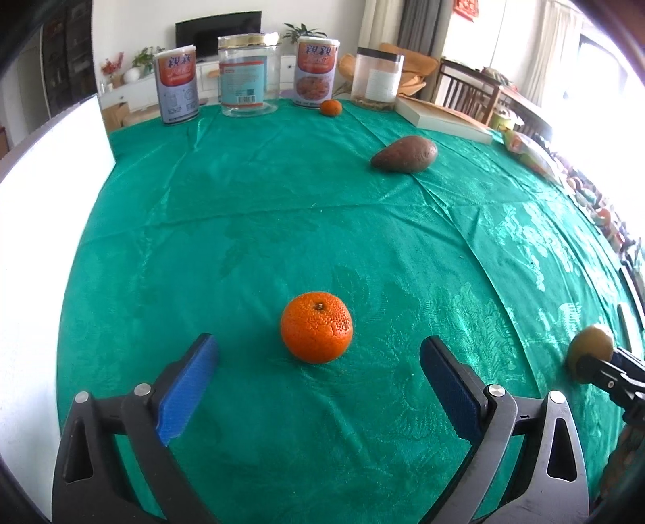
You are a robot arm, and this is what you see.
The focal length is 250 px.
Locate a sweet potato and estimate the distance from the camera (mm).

(405,154), 208 mm

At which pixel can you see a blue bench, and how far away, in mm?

No blue bench in view.

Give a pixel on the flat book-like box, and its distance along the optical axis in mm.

(442,119), 336 mm

